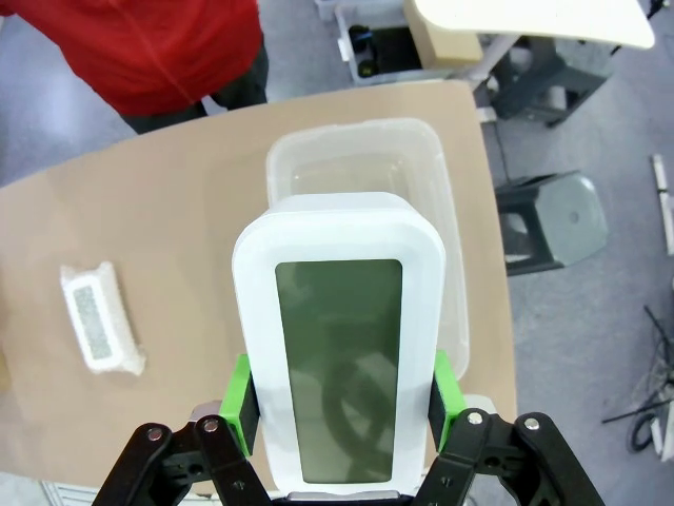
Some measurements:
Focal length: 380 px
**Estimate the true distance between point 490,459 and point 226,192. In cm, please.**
Looks like 50.4 cm.

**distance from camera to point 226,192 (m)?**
Around 0.529 m.

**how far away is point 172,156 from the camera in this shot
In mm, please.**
Approximately 525 mm.

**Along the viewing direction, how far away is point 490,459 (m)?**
Somewhere near 0.094 m.

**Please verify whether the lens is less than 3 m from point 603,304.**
Yep

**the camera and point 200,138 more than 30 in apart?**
Nope

